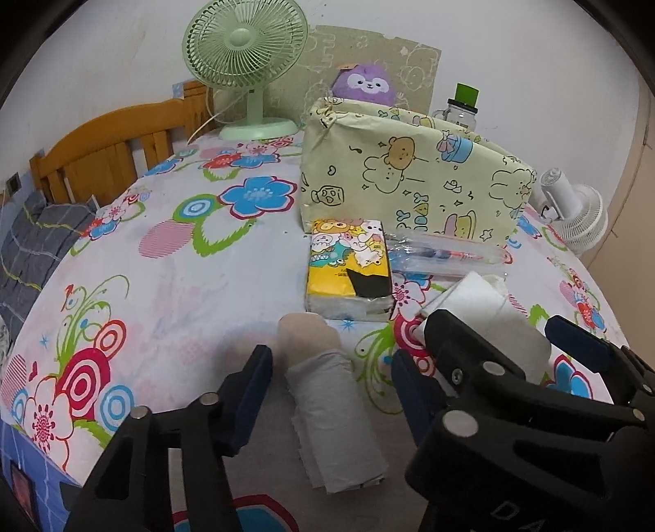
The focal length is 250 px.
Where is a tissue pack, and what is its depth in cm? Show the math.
Position in the image: (348, 278)
Opposite edges: (309, 266), (389, 271)
Size in pixels = √((389 − 309)² + (271 − 266)²) = 80 px
True size ≈ 4.7 cm
Distance = focal length × true size / size in pixels = 250 × 4.7 / 80 = 14.7 cm
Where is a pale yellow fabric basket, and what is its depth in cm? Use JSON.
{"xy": [403, 169], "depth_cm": 15.5}
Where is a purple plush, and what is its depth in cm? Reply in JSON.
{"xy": [367, 82], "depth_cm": 40.2}
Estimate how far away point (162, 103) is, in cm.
41.2
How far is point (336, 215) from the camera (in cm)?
18.1
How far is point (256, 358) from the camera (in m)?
0.10
